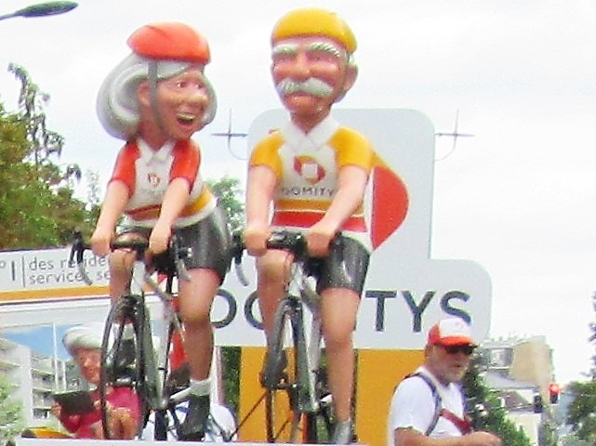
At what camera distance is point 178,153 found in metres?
6.84

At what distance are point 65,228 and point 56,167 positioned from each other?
2879 millimetres

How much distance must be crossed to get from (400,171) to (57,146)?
64.5 feet

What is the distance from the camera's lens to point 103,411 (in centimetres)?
662

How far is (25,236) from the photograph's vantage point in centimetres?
2462

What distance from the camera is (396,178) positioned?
11.8 metres

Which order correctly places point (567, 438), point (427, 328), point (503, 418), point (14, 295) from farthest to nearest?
point (567, 438), point (503, 418), point (14, 295), point (427, 328)

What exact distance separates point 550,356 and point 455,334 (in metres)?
8.66

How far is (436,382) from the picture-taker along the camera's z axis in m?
6.86

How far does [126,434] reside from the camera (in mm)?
6734

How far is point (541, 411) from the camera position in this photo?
41.0 ft

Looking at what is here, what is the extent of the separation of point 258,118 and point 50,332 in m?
3.43

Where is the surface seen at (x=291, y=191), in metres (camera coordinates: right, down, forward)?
(-0.03, -0.12, 6.85)

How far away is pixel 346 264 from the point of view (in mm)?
6766

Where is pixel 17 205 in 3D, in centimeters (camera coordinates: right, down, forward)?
(-367, -23, 2323)

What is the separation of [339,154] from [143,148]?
0.77 metres

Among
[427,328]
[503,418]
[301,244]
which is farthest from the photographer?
[503,418]

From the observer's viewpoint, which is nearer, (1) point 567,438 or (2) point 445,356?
(2) point 445,356

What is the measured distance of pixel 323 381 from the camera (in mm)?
6938

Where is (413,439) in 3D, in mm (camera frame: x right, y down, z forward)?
(435, 816, 6703)

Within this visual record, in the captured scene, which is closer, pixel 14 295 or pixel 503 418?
pixel 14 295

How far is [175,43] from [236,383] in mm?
13100

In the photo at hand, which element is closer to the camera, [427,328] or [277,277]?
[277,277]
